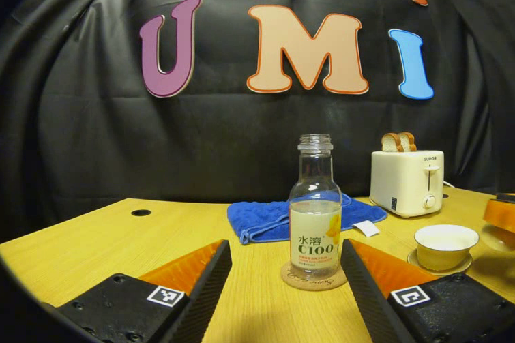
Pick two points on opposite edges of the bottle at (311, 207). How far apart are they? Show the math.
Physical size ≈ 5.1 cm
Endpoints: (289, 207), (341, 207)
Size in the image = 341 − 289 = 52 px
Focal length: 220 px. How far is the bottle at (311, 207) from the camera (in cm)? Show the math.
Distance from the camera = focal length × physical size / size in the image = 220 × 5.1 / 52 = 21.6 cm
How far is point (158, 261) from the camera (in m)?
0.24
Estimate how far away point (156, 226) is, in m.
0.37
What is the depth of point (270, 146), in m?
0.54
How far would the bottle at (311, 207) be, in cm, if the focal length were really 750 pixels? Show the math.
Distance from the camera = focal length × physical size / size in the image = 750 × 5.1 / 52 = 73.6 cm
